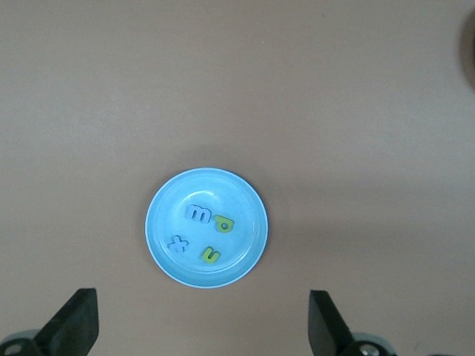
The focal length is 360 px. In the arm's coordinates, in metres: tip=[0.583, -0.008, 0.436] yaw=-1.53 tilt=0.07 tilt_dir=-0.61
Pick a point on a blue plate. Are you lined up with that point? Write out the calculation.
Blue plate: pixel (207, 219)
Spot straight below the gripper: (209, 204)
Error right in the picture ≈ -0.003 m
Error up in the picture ≈ -0.026 m
Picture right, in the arm's axes = (cos(yaw), sin(yaw)) = (cos(-1.53), sin(-1.53)) = (0.041, -0.999)
Picture up, in the arm's axes = (-sin(yaw), cos(yaw)) = (0.999, 0.041)
Move = error right * picture right + error up * picture up = -0.003 * (0.041, -0.999) + (-0.026) * (0.999, 0.041) = (-0.026, 0.002) m
Goal = tip + move = (0.583, -0.008) + (-0.026, 0.002) = (0.557, -0.006) m
Distance to move = sqrt((-0.026)^2 + 0.002^2) = 0.026 m
Lined up (within 0.02 m)? 0.026 >= 0.02, so no
